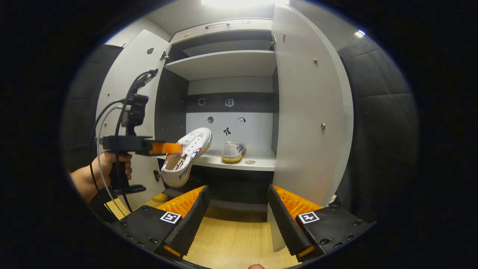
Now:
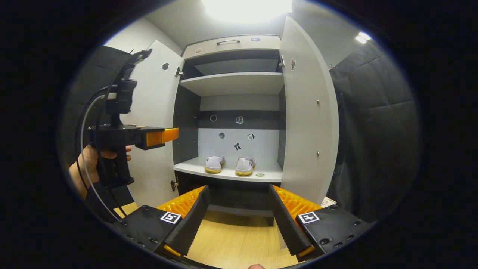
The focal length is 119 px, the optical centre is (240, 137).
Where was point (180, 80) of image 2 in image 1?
[166, 64]
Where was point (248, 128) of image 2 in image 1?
[238, 111]
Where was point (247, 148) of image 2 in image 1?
[237, 133]
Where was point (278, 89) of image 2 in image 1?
[271, 70]
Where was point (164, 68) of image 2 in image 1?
[148, 52]
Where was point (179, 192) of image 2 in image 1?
[164, 184]
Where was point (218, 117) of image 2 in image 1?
[206, 101]
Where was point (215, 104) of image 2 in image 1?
[204, 88]
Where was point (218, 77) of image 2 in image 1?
[204, 57]
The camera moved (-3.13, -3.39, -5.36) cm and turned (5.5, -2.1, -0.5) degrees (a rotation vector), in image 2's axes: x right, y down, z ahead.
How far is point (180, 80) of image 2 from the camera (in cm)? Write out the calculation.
Match in image 1: (166, 64)
Lens distortion: too large to triangulate
Depth by eye ~ 46.4 cm
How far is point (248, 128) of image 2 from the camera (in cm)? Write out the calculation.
Match in image 1: (238, 111)
Lens distortion: small
Corrected for the turn = (238, 111) rotated by (-5.5, 2.1, 0.5) degrees = (243, 123)
Parallax in x = 243 - 248 = -5 px, too small to triangulate
Depth by eye ~ 67.2 cm
